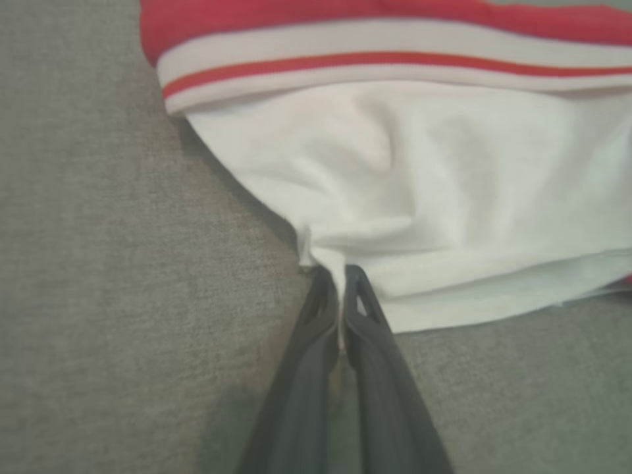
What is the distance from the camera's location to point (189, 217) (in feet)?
0.342

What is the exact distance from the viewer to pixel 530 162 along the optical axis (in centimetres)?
9.6

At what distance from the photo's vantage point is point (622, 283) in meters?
0.108

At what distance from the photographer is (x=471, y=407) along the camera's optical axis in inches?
3.70

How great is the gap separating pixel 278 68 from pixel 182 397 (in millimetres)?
94

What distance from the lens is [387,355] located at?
6.8 centimetres

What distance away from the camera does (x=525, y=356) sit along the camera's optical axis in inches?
4.05

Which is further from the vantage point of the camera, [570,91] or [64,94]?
[64,94]

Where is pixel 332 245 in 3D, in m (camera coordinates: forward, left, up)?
(0.098, -0.005, -0.003)

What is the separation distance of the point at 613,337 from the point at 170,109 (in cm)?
17.6

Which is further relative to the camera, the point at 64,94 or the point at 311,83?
the point at 64,94

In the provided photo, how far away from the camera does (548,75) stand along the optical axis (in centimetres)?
9.5

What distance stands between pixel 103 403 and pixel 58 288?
0.109 ft

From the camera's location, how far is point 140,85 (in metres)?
0.126

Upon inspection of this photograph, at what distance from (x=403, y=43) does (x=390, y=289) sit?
0.247 ft

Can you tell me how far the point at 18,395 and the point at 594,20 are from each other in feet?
0.630

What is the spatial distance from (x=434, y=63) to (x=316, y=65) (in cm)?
3.6

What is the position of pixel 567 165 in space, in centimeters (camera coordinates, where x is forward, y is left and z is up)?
(9.5, -8.0, 2.3)

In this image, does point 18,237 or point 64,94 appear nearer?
point 18,237

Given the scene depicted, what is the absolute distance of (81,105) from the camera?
11.8cm

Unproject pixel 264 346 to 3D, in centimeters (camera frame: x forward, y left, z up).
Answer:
(9.2, 1.4, -3.1)
